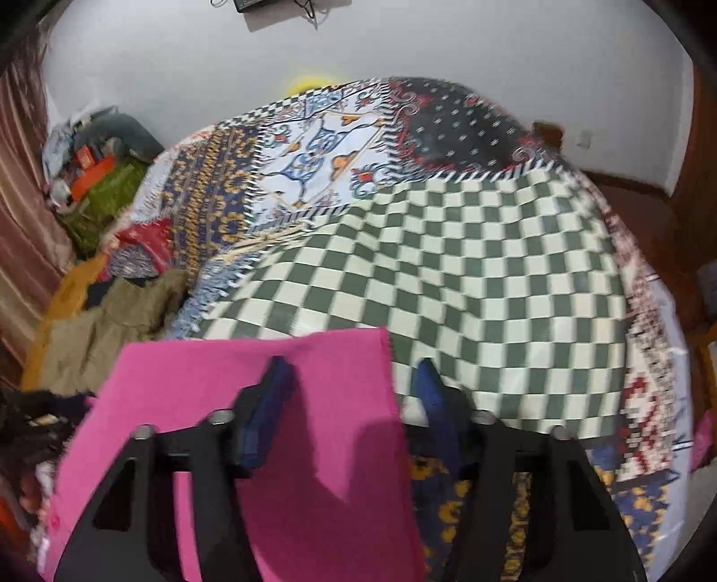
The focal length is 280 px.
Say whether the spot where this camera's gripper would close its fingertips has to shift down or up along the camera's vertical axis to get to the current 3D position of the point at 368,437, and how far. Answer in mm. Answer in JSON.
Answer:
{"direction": "down", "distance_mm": 23}

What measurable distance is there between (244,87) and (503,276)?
52.01 inches

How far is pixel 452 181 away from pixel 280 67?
1.129m

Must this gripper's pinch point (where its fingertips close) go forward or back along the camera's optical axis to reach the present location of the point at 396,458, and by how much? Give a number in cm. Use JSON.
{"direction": "back", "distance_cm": 2.8}

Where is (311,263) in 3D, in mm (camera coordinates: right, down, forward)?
(-24, -20, 169)

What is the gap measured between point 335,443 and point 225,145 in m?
0.517

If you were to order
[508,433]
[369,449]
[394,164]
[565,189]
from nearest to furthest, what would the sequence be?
1. [508,433]
2. [369,449]
3. [565,189]
4. [394,164]

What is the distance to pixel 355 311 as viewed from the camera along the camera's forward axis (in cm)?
15.4

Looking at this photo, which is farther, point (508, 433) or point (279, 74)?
point (279, 74)

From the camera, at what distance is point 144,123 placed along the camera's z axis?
0.998 metres

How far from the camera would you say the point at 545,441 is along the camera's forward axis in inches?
2.38

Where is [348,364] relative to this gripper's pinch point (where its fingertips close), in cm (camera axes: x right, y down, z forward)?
(-0.2, -0.4, -0.2)

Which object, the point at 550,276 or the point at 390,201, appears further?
the point at 390,201

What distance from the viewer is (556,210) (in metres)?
0.165

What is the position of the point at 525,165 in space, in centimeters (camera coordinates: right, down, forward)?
(15.7, -11.7, 19.0)

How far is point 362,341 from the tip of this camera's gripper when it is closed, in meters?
0.017

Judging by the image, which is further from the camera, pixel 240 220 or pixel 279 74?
pixel 279 74

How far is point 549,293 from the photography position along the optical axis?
152mm

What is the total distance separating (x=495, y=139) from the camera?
218 mm

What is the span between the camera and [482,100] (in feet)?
0.860

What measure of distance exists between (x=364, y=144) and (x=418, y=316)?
9.66 inches

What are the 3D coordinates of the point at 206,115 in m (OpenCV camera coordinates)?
(-0.712, -0.898, 1.013)

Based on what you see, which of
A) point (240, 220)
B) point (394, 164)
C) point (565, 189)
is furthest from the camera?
point (240, 220)

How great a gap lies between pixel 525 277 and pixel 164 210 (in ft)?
1.753

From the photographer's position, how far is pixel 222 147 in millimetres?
419

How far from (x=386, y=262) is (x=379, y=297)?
1.24 inches

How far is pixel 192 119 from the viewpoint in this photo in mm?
1024
